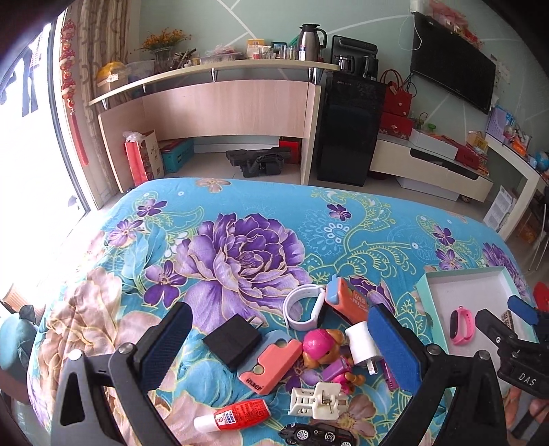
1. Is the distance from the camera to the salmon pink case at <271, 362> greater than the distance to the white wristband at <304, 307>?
No
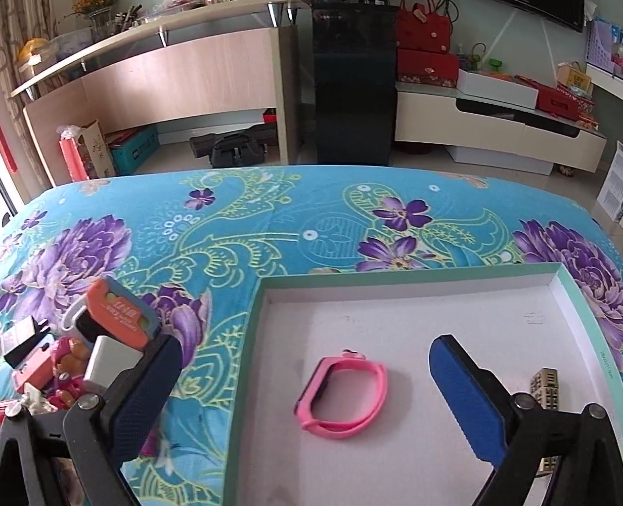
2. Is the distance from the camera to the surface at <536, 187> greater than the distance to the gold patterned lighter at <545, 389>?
Yes
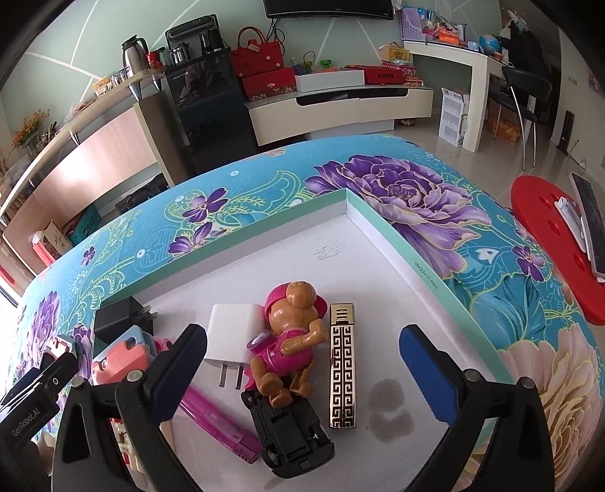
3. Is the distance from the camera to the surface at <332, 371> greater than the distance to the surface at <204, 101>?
No
